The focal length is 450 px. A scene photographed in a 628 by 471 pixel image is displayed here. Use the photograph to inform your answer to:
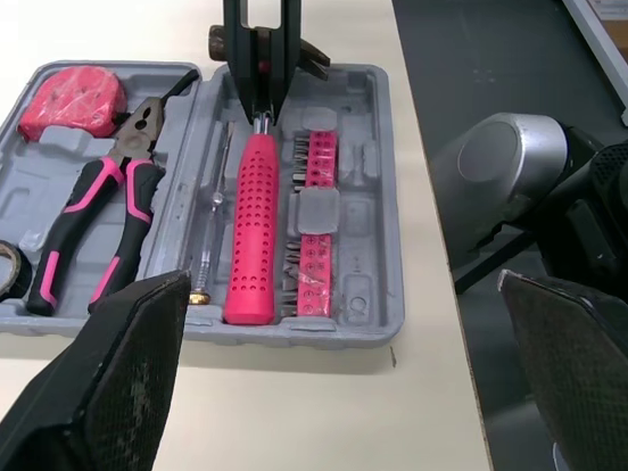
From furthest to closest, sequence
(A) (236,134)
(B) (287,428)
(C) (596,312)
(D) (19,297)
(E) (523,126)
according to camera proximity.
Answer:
(E) (523,126)
(A) (236,134)
(D) (19,297)
(B) (287,428)
(C) (596,312)

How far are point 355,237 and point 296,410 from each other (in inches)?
3.71

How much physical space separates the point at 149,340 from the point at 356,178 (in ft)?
0.668

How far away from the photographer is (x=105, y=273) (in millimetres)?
221

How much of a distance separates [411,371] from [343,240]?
75 millimetres

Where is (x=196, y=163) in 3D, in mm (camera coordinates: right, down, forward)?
(-68, -42, 258)

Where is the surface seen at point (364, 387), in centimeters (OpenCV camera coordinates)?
(2.3, 7.0, 20.6)

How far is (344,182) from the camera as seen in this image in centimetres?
26.1

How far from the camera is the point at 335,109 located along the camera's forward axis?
0.295 meters

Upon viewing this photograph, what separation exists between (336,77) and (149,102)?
0.409 ft

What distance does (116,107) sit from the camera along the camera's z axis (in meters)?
0.294

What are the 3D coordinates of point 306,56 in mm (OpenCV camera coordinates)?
(-5, -114, 285)

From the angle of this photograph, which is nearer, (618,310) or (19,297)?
(618,310)

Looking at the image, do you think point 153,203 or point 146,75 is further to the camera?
point 146,75

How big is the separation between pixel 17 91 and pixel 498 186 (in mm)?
372

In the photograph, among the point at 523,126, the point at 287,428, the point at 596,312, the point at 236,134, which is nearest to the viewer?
the point at 596,312

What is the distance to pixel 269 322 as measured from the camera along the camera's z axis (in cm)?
20.7

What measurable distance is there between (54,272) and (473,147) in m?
0.324

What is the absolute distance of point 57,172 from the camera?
0.890ft

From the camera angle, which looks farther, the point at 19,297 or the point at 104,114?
the point at 104,114

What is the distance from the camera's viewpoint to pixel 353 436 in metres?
0.195

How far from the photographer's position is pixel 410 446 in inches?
7.60

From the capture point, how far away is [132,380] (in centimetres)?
6.6
